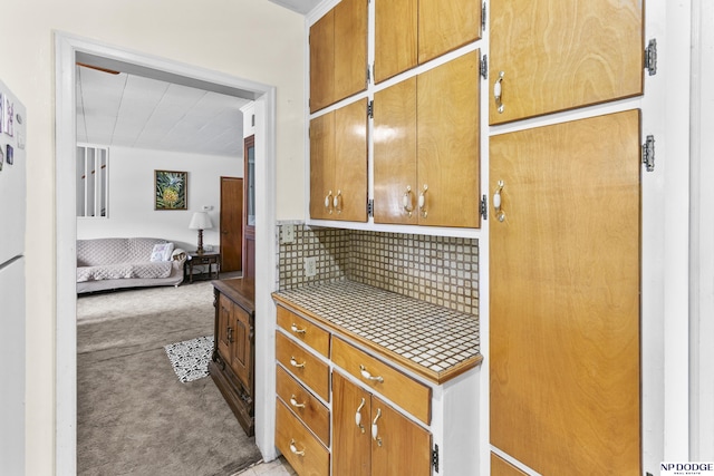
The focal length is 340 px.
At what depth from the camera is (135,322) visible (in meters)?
4.35

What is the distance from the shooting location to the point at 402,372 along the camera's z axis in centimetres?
115

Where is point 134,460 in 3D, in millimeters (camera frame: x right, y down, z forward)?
(-1270, 1273, 1948)

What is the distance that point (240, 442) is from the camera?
6.92 ft

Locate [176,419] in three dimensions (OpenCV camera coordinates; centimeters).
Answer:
(-123, 124, 233)

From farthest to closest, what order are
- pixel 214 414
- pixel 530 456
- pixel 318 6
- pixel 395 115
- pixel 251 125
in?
pixel 251 125, pixel 214 414, pixel 318 6, pixel 395 115, pixel 530 456

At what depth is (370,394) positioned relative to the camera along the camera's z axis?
4.17 feet

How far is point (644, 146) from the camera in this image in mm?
778

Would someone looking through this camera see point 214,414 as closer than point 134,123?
Yes

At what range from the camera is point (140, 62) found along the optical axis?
1.51m

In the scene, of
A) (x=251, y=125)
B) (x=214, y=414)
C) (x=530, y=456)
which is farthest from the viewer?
(x=251, y=125)

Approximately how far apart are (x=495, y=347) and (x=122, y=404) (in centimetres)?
274

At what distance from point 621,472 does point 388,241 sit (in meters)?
1.42

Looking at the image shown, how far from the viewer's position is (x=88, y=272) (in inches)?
215

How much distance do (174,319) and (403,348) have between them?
426 cm

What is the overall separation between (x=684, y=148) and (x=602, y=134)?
157 mm

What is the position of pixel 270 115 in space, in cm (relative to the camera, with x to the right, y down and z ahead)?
(-48, -68, 190)

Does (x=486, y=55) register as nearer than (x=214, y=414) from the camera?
Yes

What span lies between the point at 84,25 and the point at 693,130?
205 centimetres

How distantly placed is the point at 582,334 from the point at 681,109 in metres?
0.56

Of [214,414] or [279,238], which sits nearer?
[279,238]

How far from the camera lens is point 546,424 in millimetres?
955

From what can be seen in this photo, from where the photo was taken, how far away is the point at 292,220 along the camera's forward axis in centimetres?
201
